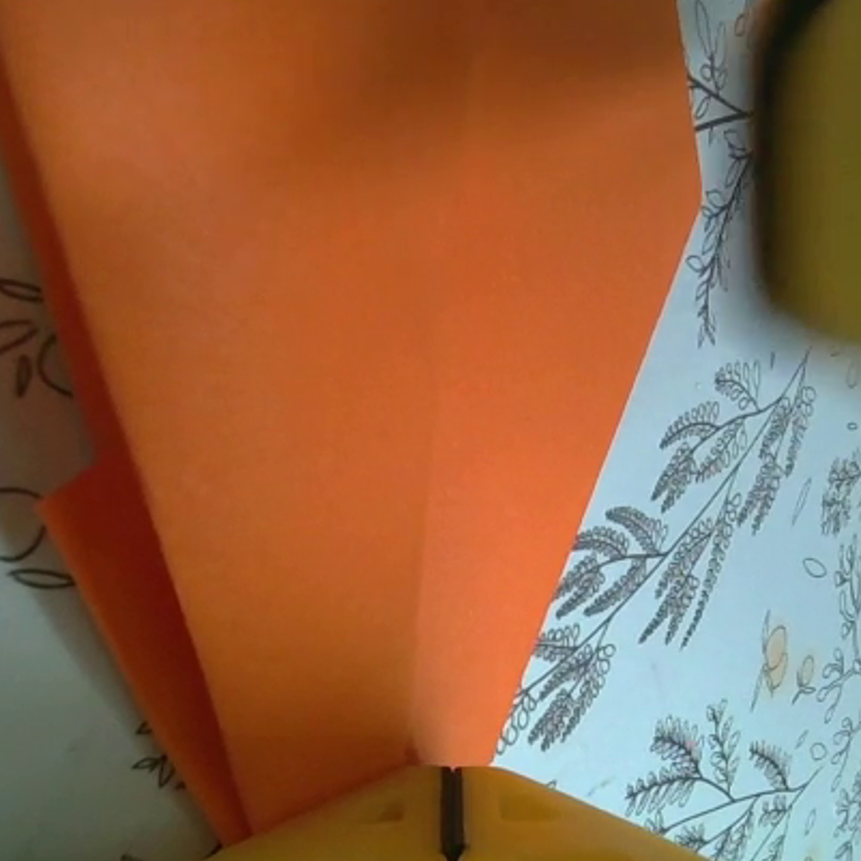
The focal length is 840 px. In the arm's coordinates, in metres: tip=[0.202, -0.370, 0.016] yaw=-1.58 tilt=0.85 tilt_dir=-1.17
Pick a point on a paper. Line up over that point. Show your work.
Paper: pixel (363, 372)
Going straight down, the gripper lands at: (423, 795)
Error right in the image ≈ -0.011 m
Error up in the image ≈ 0.048 m
Image right, in the arm's axes = (cos(yaw), sin(yaw)) = (cos(-1.58), sin(-1.58)) = (-0.009, -1.000)
Image up, in the arm's axes = (-sin(yaw), cos(yaw)) = (1.000, -0.009)
Move = error right × image right + error up × image up = -0.011 × (-0.009, -1.000) + 0.048 × (1.000, -0.009) = (0.048, 0.011) m
New position = tip + move = (0.202, -0.370) + (0.048, 0.011) = (0.250, -0.359) m
Length of the move = √(0.048² + 0.011²) = 0.049 m
Already lined up (within 0.02 m)? 0.049 ≥ 0.02, so no
